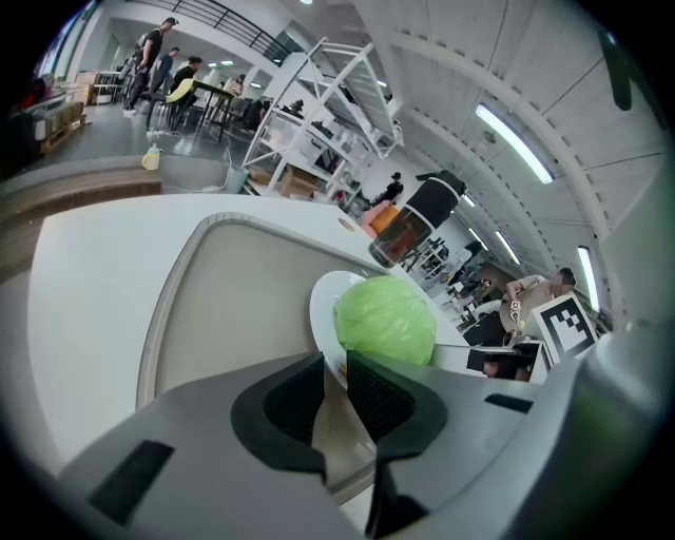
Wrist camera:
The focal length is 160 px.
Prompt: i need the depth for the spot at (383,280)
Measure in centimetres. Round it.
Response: 13 cm

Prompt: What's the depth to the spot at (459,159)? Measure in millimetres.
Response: 2647 mm

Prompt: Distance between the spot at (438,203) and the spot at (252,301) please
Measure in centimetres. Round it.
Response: 35 cm

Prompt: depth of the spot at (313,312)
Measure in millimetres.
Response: 134 mm

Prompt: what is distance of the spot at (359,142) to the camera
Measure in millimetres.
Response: 1722 mm

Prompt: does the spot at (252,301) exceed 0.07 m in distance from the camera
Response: Yes

